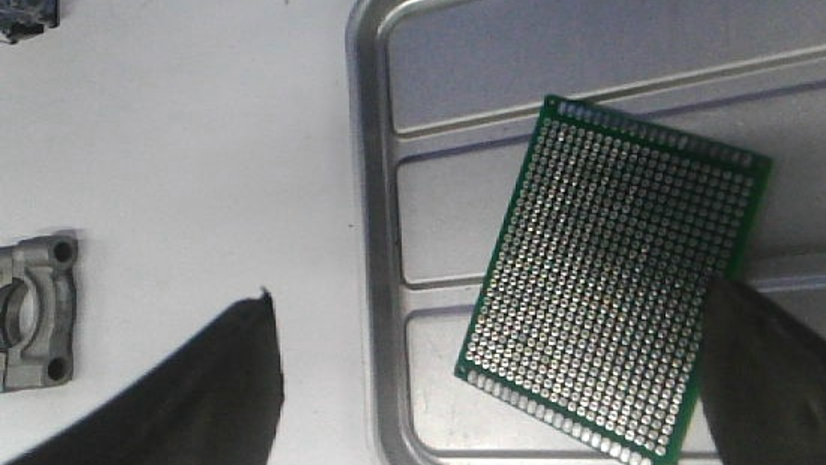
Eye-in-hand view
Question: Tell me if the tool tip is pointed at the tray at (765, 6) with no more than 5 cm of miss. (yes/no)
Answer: no

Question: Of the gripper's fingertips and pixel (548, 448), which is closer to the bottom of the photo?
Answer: pixel (548, 448)

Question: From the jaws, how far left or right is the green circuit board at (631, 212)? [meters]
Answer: right 0.036 m

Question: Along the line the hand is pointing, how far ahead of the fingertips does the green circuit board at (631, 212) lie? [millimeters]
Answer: 73 mm

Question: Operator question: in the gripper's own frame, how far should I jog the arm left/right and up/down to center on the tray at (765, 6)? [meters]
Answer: right 0.068 m, up 0.038 m

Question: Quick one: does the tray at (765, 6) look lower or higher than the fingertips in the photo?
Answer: higher

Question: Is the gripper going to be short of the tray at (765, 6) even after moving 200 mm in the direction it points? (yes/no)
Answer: no

